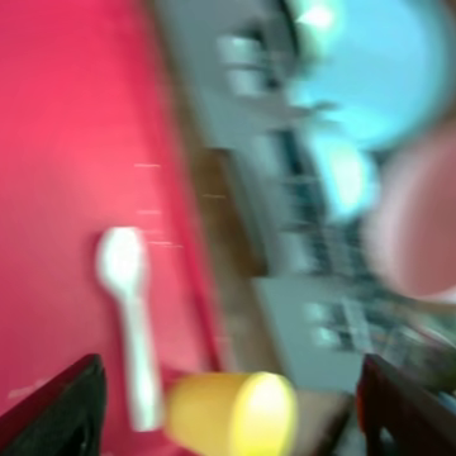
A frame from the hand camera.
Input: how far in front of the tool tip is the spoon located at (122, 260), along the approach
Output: 194 mm in the pointing direction.
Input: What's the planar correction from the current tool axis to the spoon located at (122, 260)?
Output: It's 84 mm to the left and 83 mm down in the gripper's frame.
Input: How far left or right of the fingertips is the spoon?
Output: 84 mm to the left, roughly.
